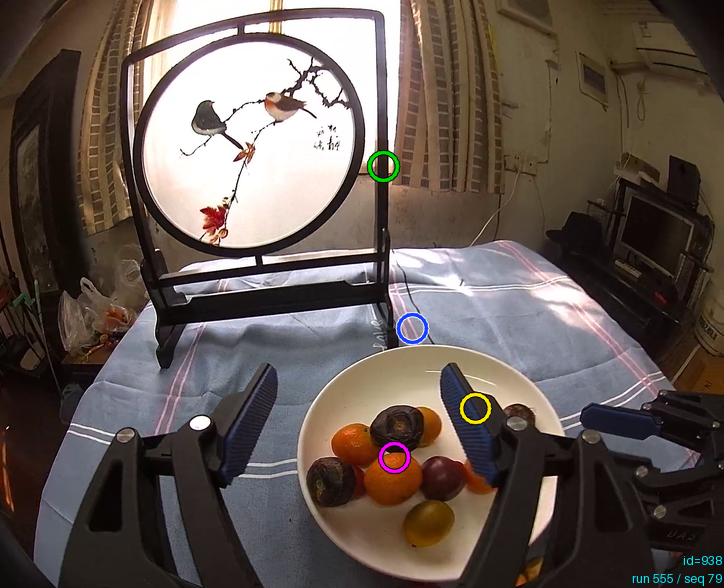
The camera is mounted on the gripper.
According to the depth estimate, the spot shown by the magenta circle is 18.2 cm from the camera.
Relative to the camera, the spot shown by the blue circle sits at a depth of 40.7 cm.
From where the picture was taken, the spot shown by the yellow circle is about 8.3 cm away.
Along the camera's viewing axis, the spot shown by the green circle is 32.0 cm out.
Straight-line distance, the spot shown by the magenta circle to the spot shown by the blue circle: 24.2 cm.
